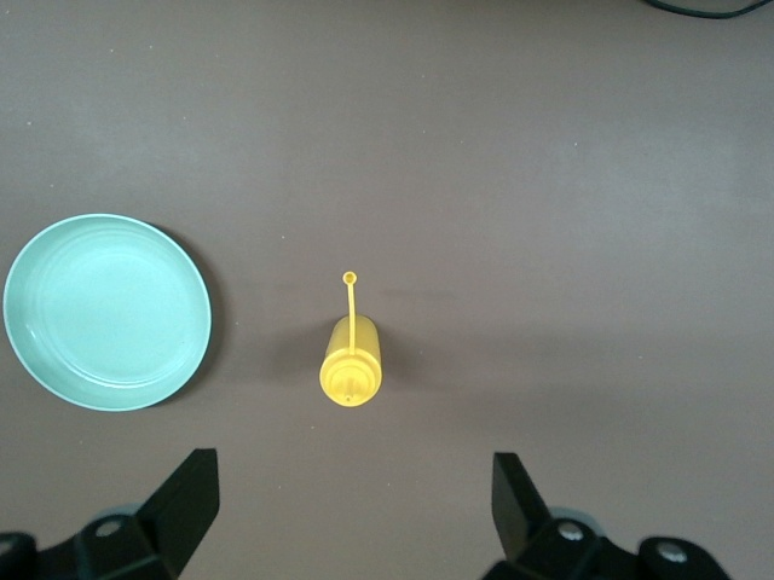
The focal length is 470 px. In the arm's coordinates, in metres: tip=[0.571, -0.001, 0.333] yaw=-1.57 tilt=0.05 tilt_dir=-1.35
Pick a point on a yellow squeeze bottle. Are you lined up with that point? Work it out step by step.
Yellow squeeze bottle: at (351, 373)
Going straight down, the gripper lands at: (362, 327)
Offset right in the picture ~ -0.008 m
Offset up in the picture ~ -0.021 m
Picture right, in the arm's axes = (cos(yaw), sin(yaw)) = (cos(-1.57), sin(-1.57)) = (0.001, -1.000)
Picture up, in the arm's axes = (-sin(yaw), cos(yaw)) = (1.000, 0.001)
Move = offset right * picture right + offset up * picture up = -0.008 * (0.001, -1.000) + (-0.021) * (1.000, 0.001) = (-0.021, 0.008) m
Goal = tip + move = (0.571, -0.001) + (-0.021, 0.008) = (0.550, 0.007) m
Distance to move = sqrt((-0.021)**2 + 0.008**2) = 0.022 m
Lined up (within 0.02 m)? 0.022 >= 0.02, so no
